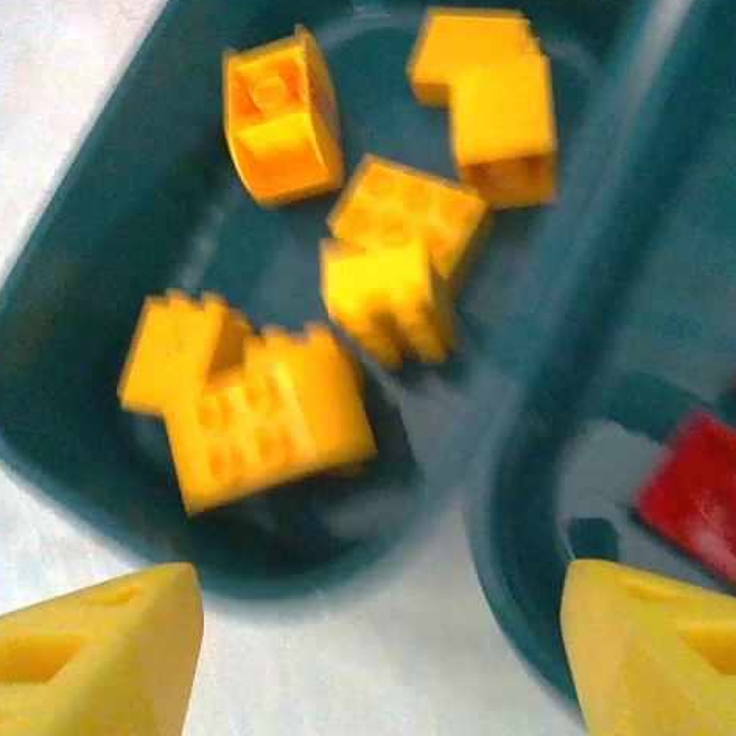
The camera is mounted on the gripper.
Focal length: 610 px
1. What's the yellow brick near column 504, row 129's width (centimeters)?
Somewhere near 3.3 centimeters.
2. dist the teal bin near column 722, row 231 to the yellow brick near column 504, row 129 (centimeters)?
Estimated: 7.9 centimeters.
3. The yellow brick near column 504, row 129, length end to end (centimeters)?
4.8 centimeters.
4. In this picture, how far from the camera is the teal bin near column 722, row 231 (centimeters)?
Approximately 20.0 centimeters.
